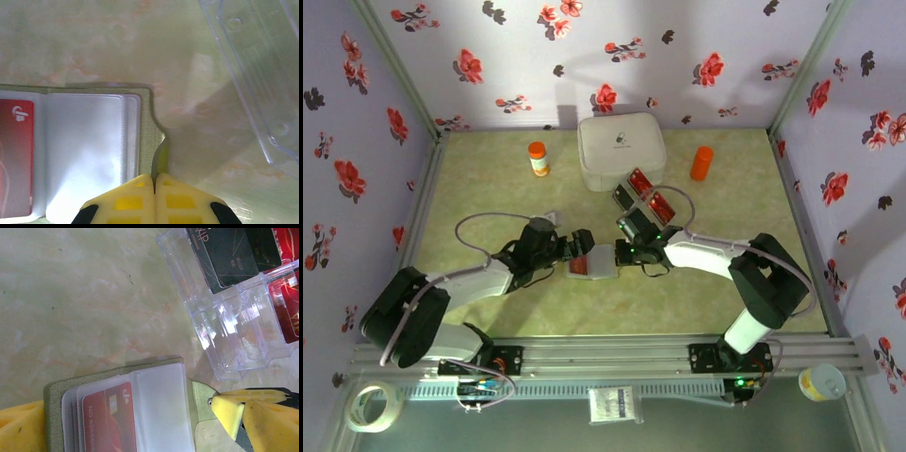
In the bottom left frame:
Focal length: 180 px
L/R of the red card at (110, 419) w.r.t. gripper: left
